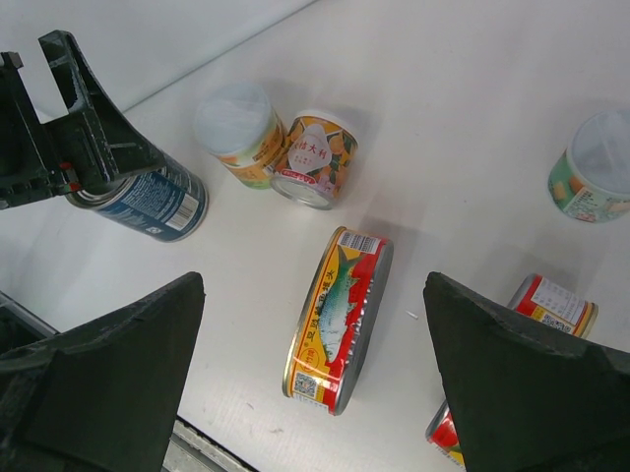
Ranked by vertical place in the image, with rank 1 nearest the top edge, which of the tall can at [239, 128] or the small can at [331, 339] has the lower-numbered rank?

the tall can

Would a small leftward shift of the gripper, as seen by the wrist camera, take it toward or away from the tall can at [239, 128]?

toward

